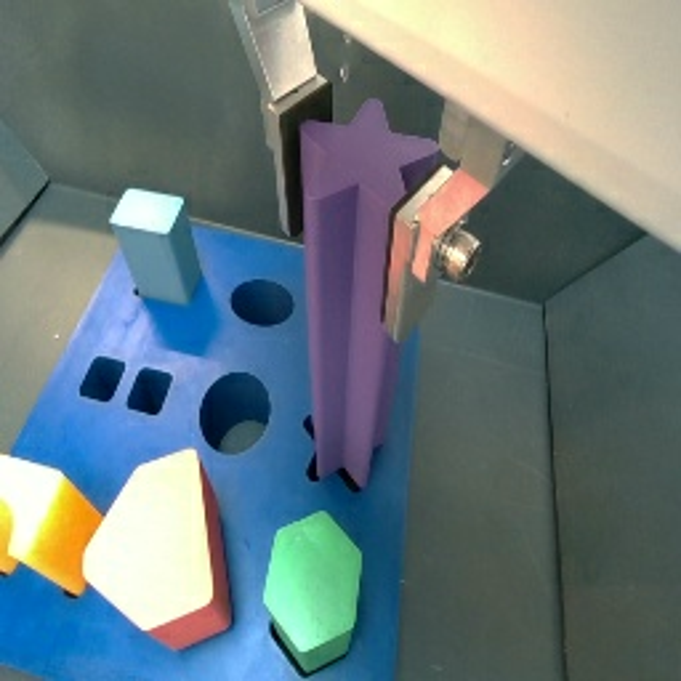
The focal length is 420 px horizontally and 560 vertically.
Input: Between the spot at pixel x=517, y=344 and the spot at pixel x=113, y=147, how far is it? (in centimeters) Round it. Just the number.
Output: 39
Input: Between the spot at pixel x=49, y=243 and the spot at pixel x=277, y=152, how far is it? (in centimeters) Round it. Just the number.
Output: 35
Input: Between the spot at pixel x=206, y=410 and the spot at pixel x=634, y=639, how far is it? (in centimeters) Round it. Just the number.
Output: 26
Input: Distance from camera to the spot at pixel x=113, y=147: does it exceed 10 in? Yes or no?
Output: Yes.
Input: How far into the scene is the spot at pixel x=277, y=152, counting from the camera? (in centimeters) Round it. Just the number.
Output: 14
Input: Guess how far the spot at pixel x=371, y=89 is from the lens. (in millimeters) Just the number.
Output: 314
